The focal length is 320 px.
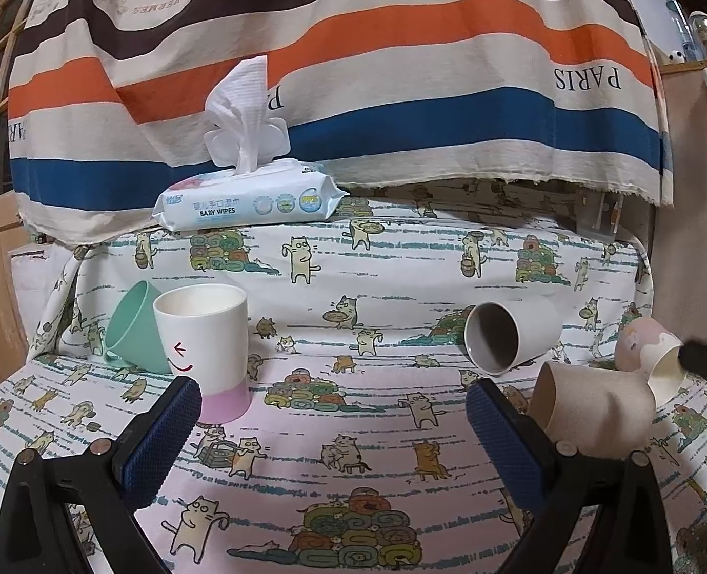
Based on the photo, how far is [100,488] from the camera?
4.3 cm

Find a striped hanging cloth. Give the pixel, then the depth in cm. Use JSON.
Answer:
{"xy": [333, 48], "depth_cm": 31.3}

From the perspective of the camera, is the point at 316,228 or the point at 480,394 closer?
the point at 480,394

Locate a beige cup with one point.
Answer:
[589, 415]

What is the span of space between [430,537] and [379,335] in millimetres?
261

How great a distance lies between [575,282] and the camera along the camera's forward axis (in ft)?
1.229

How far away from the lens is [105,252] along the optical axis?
1.028 ft

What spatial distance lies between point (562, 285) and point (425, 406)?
0.271 m

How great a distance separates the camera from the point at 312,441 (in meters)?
0.226

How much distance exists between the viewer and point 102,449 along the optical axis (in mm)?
55

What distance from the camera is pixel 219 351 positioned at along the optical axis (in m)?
0.214

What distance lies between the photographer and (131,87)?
0.269m

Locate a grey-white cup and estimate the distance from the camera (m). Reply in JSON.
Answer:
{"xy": [502, 338], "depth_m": 0.361}

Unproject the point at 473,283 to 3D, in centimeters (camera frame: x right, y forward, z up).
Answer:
(14.0, 35.1, 0.4)

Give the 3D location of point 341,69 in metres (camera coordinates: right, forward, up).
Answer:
(-0.010, 0.326, 0.271)

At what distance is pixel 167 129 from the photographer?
13.10 inches

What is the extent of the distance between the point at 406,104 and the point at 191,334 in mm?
345

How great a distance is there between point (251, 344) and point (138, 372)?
0.143m

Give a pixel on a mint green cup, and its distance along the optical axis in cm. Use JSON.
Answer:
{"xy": [133, 328], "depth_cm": 25.3}

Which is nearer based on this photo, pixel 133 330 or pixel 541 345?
pixel 133 330
